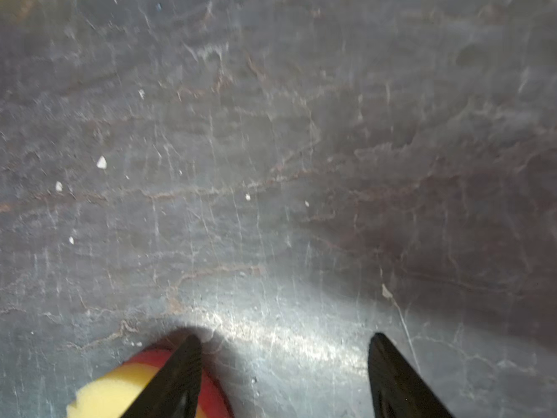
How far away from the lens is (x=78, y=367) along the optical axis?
0.735ft

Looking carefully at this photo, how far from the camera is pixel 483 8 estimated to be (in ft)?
0.46

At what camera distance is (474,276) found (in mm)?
142

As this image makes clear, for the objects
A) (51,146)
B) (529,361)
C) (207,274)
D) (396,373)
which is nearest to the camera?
(396,373)

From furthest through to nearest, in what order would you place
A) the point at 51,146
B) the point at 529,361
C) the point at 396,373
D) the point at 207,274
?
the point at 51,146 → the point at 207,274 → the point at 529,361 → the point at 396,373

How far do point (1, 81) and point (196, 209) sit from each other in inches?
9.41

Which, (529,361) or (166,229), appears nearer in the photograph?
(529,361)

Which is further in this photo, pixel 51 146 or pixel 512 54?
pixel 51 146

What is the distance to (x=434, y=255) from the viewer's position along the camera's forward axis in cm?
14.8

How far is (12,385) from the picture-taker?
9.72 inches

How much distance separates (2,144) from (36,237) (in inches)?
3.62

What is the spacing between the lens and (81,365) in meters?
0.22

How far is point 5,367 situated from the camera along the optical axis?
250 mm

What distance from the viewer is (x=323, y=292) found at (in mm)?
166

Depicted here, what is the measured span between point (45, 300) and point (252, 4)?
26.6 cm

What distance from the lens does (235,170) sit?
18.3 centimetres

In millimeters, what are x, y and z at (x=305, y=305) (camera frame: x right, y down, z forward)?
(16, 52, 169)

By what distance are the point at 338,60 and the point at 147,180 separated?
5.94 inches

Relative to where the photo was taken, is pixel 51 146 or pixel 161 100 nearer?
pixel 161 100

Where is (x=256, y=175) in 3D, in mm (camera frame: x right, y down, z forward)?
(-14, -20, 179)

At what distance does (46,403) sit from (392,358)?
11.11 inches

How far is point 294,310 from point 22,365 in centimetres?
24.0

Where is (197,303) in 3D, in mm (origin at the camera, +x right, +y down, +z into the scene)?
(-54, 58, 192)
